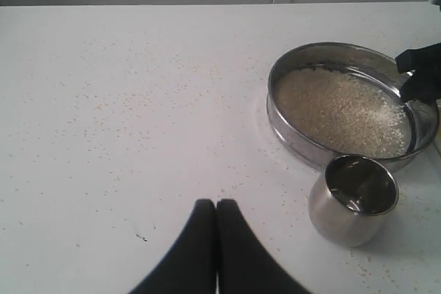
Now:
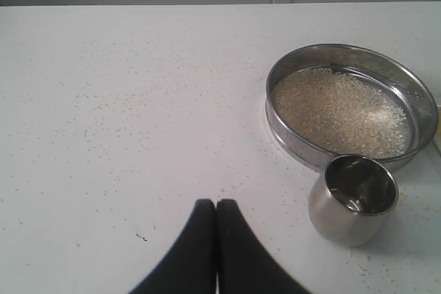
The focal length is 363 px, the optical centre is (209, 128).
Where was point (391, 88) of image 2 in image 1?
[392, 88]
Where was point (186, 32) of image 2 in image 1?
[186, 32]
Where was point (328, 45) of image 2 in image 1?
[329, 45]
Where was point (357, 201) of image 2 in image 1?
[357, 201]
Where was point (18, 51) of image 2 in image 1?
[17, 51]
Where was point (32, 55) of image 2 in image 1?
[32, 55]
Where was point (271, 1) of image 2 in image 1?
[271, 1]
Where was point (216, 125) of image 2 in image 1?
[216, 125]
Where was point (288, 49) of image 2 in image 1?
[288, 48]
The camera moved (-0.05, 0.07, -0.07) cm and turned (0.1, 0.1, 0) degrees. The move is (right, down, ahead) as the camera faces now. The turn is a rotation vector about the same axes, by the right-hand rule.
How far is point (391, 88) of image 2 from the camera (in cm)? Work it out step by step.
Same point in image 1: (392, 88)
Lens distortion: small
Corrected for the turn = (392, 88) rotated by (-0.1, -0.1, 0) degrees = (391, 89)
Shift in y = 89 - 88 = 1 px, too small to triangulate
Depth by eye: about 53.0 cm
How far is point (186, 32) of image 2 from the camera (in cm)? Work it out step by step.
Same point in image 1: (186, 32)
Lens distortion: small
Corrected for the turn = (186, 32) rotated by (-0.1, -0.1, 0) degrees = (185, 33)
Shift in x = 185 - 186 = -1 px, too small to triangulate
Depth by eye: about 61.4 cm
